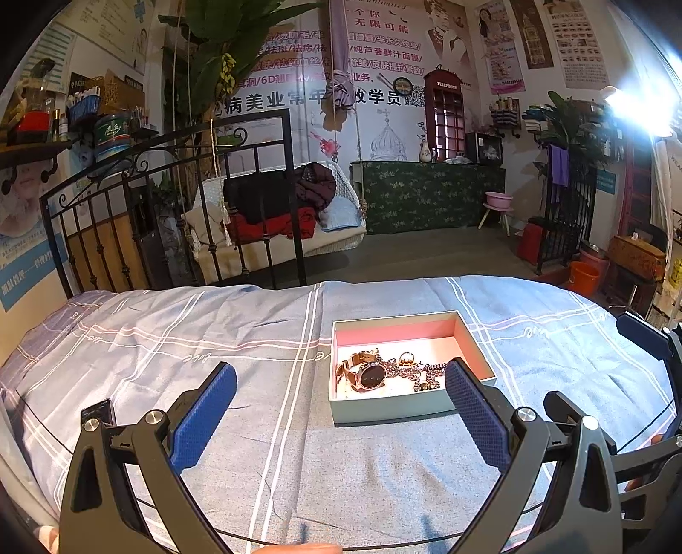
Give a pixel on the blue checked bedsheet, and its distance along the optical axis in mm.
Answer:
(256,341), 444 mm

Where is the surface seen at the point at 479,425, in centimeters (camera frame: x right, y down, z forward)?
(4.7, 4.7, 7.0)

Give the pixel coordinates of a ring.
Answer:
(406, 359)

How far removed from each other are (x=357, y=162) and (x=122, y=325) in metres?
2.521

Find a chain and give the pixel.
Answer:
(426, 371)

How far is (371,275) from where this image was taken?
1807 mm

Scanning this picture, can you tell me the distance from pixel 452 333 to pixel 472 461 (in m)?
0.226

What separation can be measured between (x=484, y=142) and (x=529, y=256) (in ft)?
5.559

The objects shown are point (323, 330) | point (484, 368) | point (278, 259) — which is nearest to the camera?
point (484, 368)

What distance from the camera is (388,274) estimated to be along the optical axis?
1.788 meters

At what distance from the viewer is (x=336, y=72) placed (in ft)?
6.254

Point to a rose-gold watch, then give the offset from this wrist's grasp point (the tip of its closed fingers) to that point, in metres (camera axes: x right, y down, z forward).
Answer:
(370, 375), offset (0.039, 0.081, 0.199)

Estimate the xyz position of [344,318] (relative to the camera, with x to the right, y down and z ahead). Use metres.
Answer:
(0.006, 0.058, 0.484)

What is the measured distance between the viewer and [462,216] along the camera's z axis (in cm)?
268.7

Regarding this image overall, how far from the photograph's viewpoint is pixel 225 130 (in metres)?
1.975

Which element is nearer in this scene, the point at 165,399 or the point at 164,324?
the point at 165,399

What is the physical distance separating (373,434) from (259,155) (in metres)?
2.711

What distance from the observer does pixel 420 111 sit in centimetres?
248.5

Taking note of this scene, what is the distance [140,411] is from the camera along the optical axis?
27.4 centimetres

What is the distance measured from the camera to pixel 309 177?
6.035 feet

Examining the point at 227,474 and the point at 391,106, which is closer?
the point at 227,474
